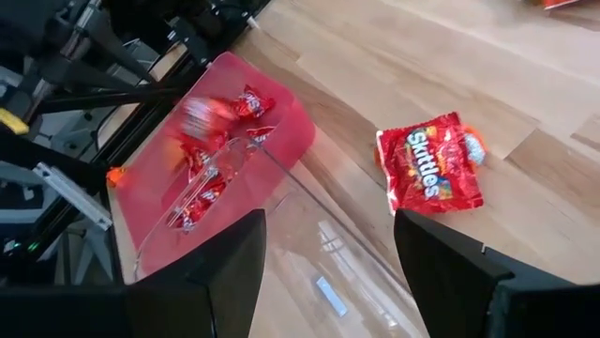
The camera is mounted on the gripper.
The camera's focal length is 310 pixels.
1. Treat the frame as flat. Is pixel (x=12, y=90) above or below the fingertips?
above
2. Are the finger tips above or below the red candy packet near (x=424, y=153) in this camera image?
below
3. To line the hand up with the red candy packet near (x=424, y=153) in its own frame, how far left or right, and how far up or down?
3.5 inches right / 0.9 inches down
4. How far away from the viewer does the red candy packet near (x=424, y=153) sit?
10.2 inches
